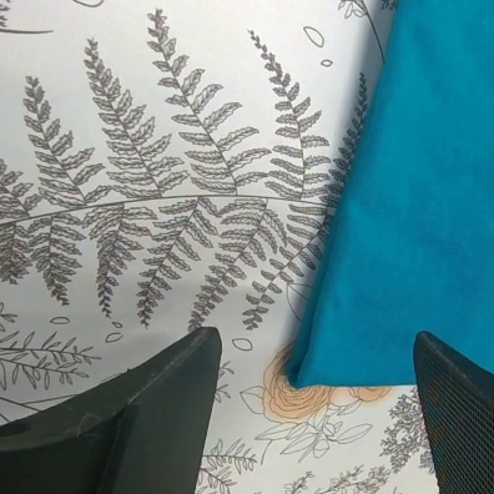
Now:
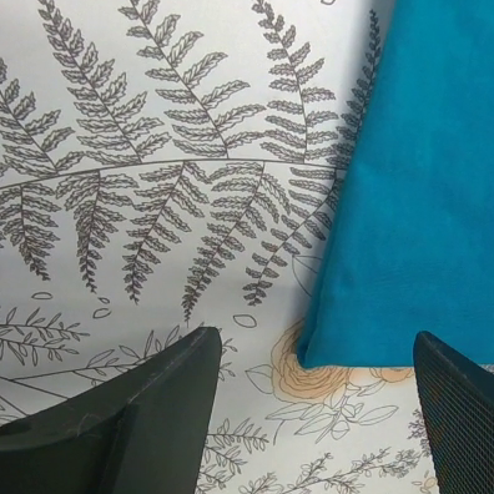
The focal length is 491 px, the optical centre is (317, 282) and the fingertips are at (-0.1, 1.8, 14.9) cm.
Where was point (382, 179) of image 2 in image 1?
[368, 214]
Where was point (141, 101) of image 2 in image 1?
[166, 142]
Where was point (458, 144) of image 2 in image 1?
[430, 186]
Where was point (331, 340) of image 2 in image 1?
[320, 360]
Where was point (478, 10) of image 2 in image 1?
[447, 77]
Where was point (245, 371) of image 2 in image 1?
[239, 392]
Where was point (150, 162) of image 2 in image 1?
[169, 197]
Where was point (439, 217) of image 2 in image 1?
[413, 250]
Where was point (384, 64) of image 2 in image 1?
[373, 117]
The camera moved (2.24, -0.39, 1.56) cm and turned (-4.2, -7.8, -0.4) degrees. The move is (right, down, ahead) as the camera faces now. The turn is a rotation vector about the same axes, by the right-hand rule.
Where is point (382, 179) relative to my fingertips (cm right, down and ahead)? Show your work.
Match in image 1: (368, 214)
Lens distortion: small
With the camera's turn undone = (368, 214) rotated by (4.2, 7.8, 0.4) degrees = (439, 175)
Disparity in x = 439 - 382 = 57 px
Pixels from centre = 439 - 317 = 122 px
Depth = (focal length * move right - pixels from centre * move ahead) / disparity = (491 * 2.24 - 122 * 1.56) / 57 = (1099.84 - 190.32) / 57 = 909.52 / 57 = 16.0 cm
Right of the camera = (x - centre x) * depth / focal length = (382 - 317) * 16.0 / 491 = 2.1 cm
Down from the camera = (y - centre y) * depth / focal length = (179 - 282) * 16.0 / 491 = -3.4 cm
Offset = (right, down, depth) - fingertips = (2.1, -3.4, 16.0) - (-0.1, 1.8, 14.9) = (2.2, -5.2, 1.1) cm
Between the fingers? no
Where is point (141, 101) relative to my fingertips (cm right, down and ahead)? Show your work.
Match in image 1: (166, 142)
Lens distortion: small
With the camera's turn undone = (166, 142) rotated by (4.2, 7.8, 0.4) degrees = (235, 106)
Disparity in x = 235 - 141 = 94 px
Pixels from centre = 235 - 317 = -82 px
Depth = (focal length * move right - pixels from centre * move ahead) / disparity = (491 * 2.24 - (-82) * 1.56) / 94 = (1099.84 - (-127.92)) / 94 = 1227.76 / 94 = 13.1 cm
Right of the camera = (x - centre x) * depth / focal length = (141 - 317) * 13.1 / 491 = -4.7 cm
Down from the camera = (y - centre y) * depth / focal length = (101 - 282) * 13.1 / 491 = -4.8 cm
Offset = (right, down, depth) - fingertips = (-4.7, -4.8, 13.1) - (-0.1, 1.8, 14.9) = (-4.6, -6.6, -1.8) cm
Between the fingers? no
